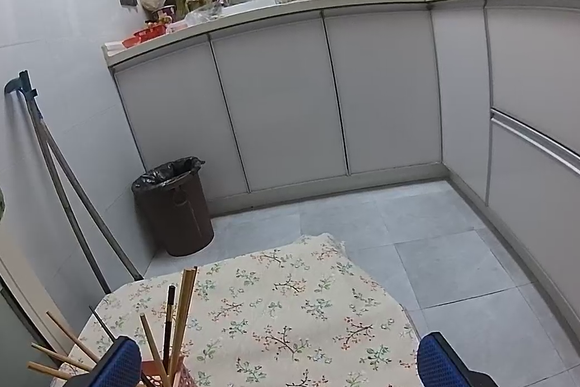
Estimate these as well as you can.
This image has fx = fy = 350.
Suppose a straight sweep across the picture passes the bamboo chopstick near (166, 380) and then the wooden chopstick near (45, 349). Does it end on the left or right side? Answer: Left
Does a push to the left in the image carry the wooden chopstick near (45, 349) toward or away from the bamboo chopstick near (166, 380)? Answer: Away from
